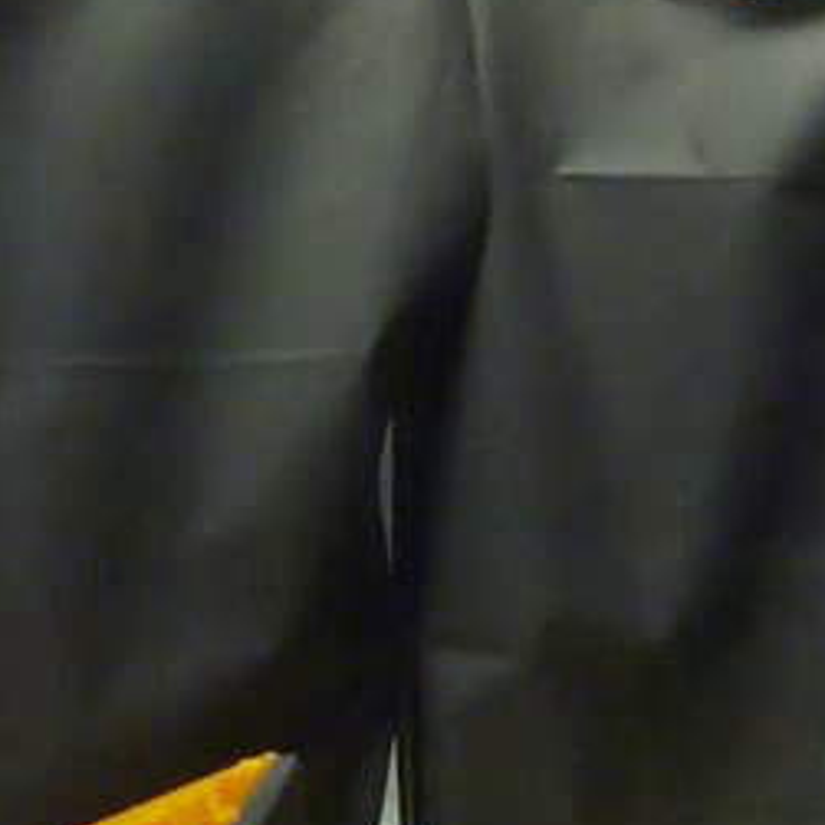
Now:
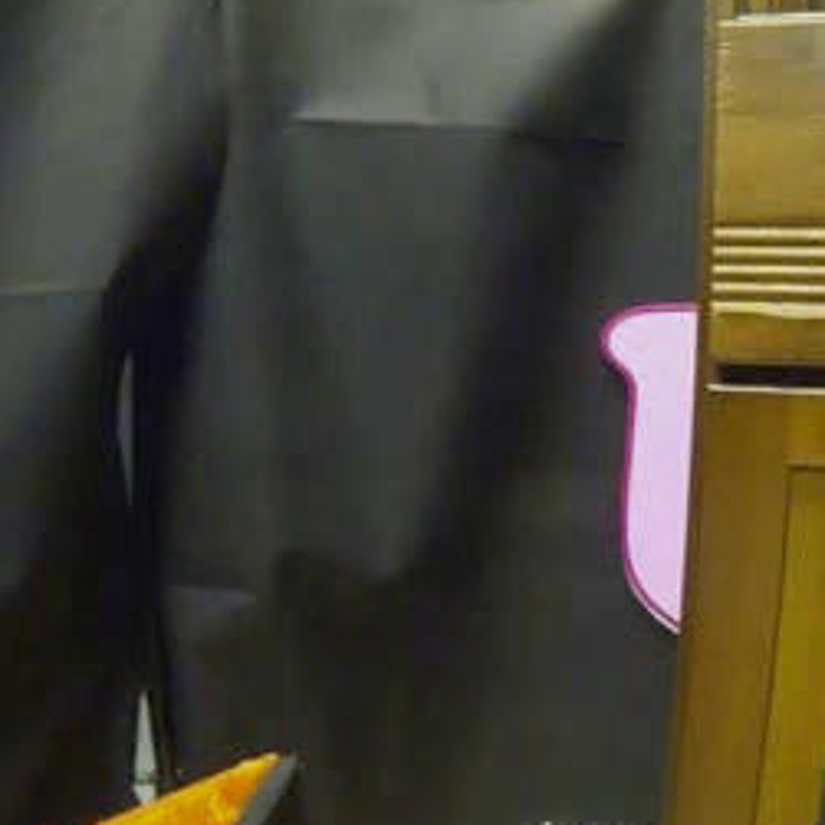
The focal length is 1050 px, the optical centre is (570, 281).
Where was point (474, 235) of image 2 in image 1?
[745, 289]
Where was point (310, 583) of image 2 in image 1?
[574, 649]
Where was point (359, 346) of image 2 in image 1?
[634, 406]
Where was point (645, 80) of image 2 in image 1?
out of view
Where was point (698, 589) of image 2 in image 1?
out of view
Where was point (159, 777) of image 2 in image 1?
out of view
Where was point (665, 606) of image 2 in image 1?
out of view
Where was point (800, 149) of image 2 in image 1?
out of view
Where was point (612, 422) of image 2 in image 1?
out of view
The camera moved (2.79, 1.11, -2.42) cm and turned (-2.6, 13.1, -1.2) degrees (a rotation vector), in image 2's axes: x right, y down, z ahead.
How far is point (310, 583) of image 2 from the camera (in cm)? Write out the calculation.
In image 1: (574, 649)
Lens distortion: too large to triangulate
Depth by eye: about 68.9 cm
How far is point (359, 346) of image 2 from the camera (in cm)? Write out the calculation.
In image 1: (634, 406)
Lens distortion: too large to triangulate
Depth by eye: about 71.5 cm
